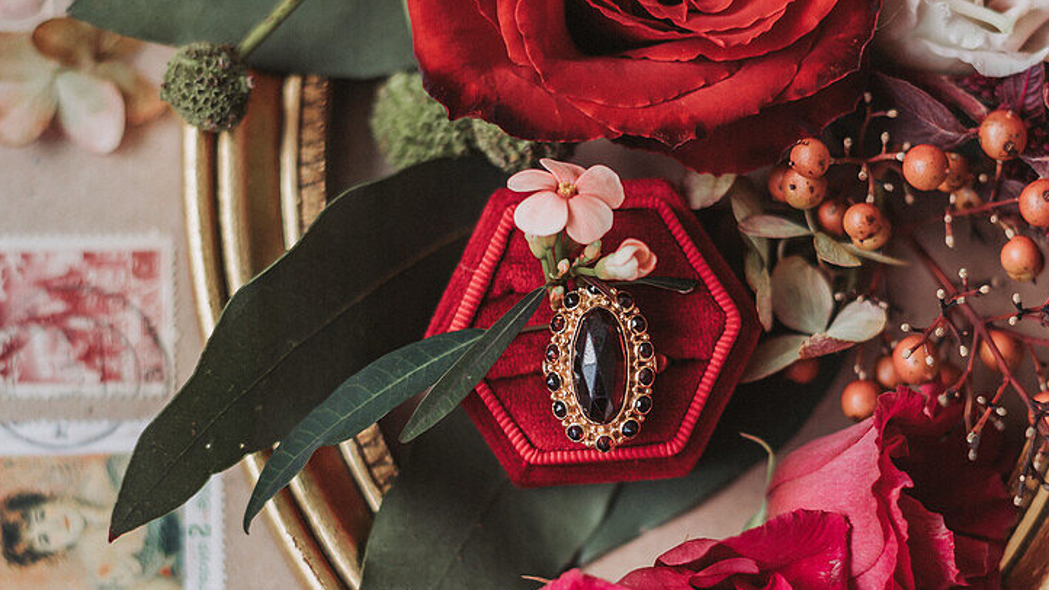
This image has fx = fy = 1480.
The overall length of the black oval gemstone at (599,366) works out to 0.020 metres.
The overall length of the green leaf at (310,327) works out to 0.077 metres.
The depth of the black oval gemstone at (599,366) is 0.204 metres.
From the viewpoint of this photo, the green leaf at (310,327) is 0.220 metres away.
